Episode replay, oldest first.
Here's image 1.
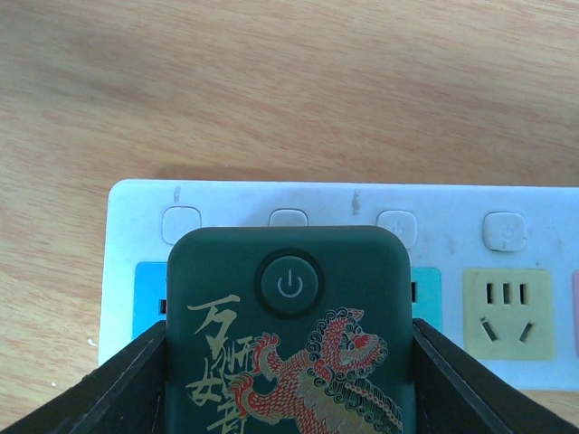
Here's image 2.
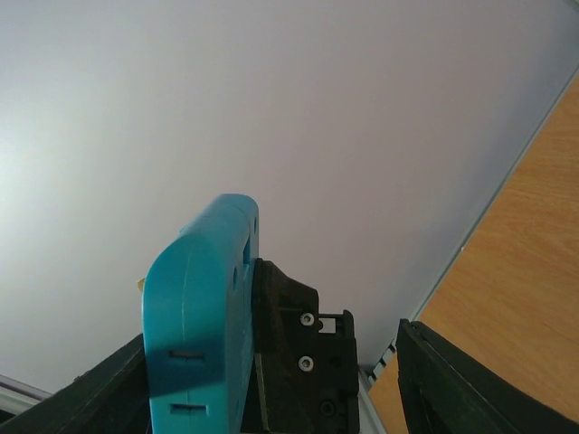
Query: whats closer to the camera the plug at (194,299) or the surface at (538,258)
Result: The plug at (194,299)
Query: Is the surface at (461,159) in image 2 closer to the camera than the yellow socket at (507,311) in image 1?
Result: No
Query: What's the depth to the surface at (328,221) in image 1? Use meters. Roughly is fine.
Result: 0.14 m
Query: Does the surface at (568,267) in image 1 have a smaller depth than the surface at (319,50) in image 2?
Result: Yes
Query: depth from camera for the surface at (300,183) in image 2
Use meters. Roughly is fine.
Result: 0.58 m
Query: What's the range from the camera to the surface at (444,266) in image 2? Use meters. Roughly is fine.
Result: 0.63 m
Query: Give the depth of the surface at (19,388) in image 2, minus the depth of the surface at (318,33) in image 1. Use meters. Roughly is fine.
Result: 0.44 m
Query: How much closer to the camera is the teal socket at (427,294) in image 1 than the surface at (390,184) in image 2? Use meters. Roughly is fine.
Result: 0.46 m
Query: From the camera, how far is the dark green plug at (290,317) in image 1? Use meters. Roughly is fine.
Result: 0.08 m
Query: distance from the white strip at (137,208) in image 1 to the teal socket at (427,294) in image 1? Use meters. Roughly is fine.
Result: 0.12 m
